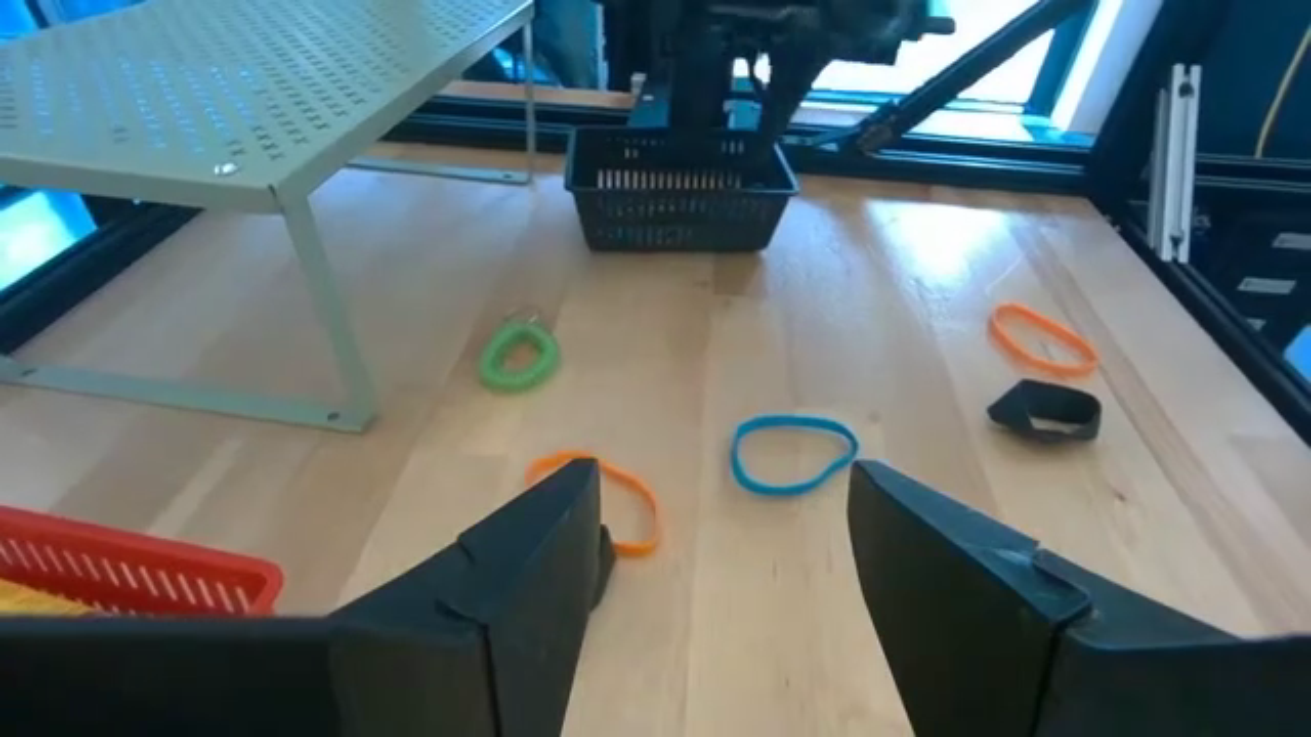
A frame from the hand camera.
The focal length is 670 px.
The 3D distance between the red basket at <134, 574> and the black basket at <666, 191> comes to 334mm.
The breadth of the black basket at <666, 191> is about 153mm.
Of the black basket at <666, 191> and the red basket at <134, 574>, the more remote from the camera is the black basket.
